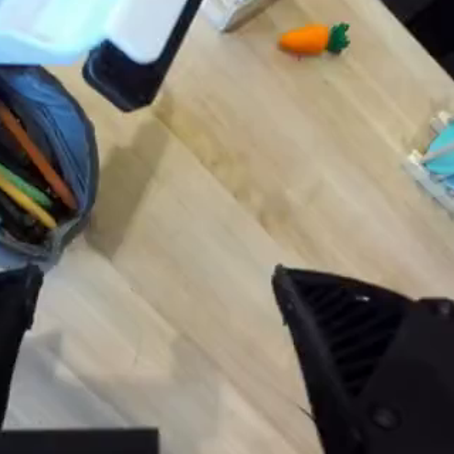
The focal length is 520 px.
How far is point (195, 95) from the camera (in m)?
0.525
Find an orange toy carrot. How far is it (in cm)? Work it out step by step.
Pixel: (314, 40)
Edges: (279, 41), (347, 38)
Apparent size = √((347 - 279)² + (41 - 38)²) = 68 px
Actual size ≈ 7.7 cm
Depth = focal length · actual size / apparent size = 520 · 7.7 / 68 = 58.9 cm
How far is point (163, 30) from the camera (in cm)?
19.1
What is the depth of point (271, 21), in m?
0.570
